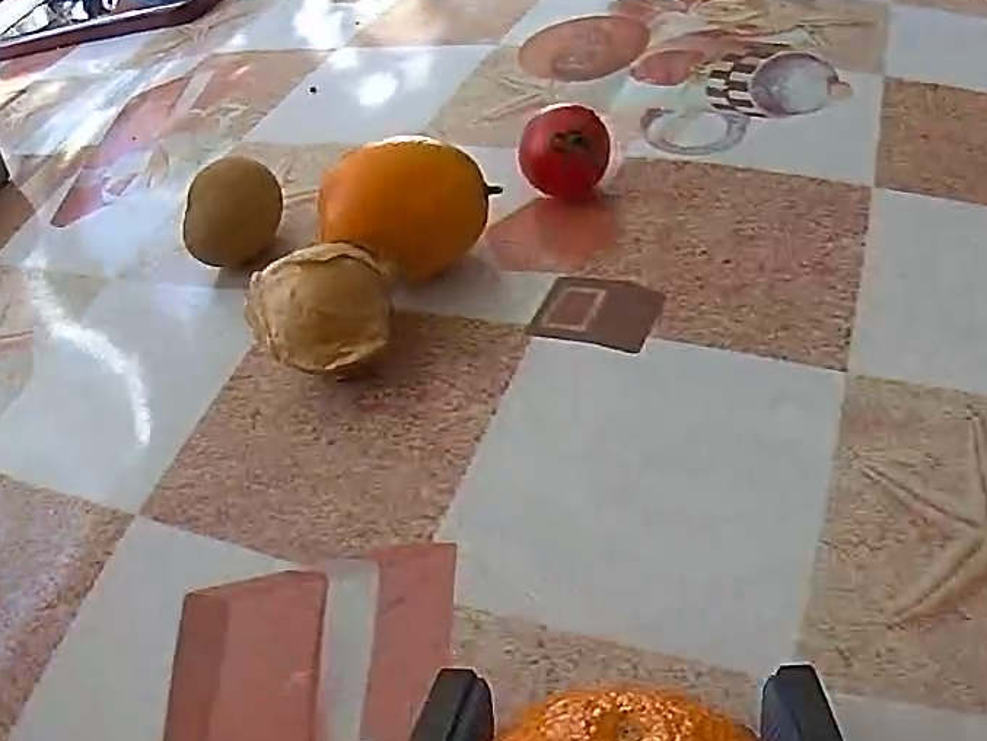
> Let me know the depth of the brown ball at (232, 218). [centimeters] Number only.
19.2
> Grasp planning: width of the tomato at (563, 146) in centimeters? Number only.
2.2
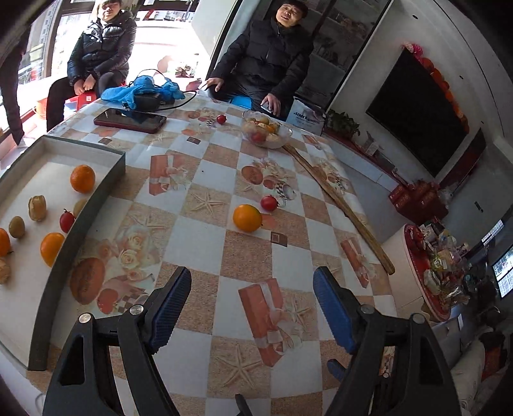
> Let me know the depth of the red tomato at (269, 204). [centimeters] Number only.
28.6
> Grasp planning: width of the orange at (246, 215) in centimeters? Number only.
3.7
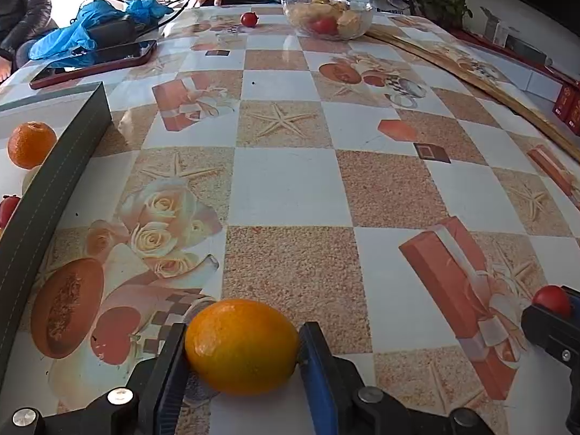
> Let me know the depth of the orange at (241, 345). [centimeters] Number only.
9.6
